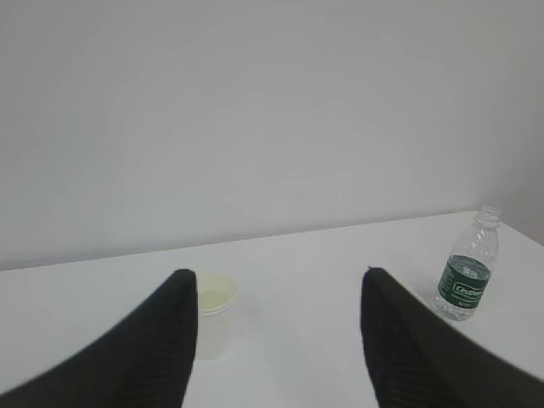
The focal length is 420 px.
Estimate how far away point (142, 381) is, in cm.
7.9
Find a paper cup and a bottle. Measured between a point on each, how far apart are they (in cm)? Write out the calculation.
Paper cup: pixel (218, 289), depth ≈ 53.5 cm
Bottle: pixel (473, 257), depth ≈ 58.8 cm
Offset in the image plane ≈ 35.1 cm
Depth offset = 58.8 − 53.5 = 5.3 cm
Straight-line distance = √(offset in the image plane² + depth offset²) = √(35.1² + 5.3²) = 35.5 cm
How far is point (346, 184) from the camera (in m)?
0.84
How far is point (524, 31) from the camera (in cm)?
81.3
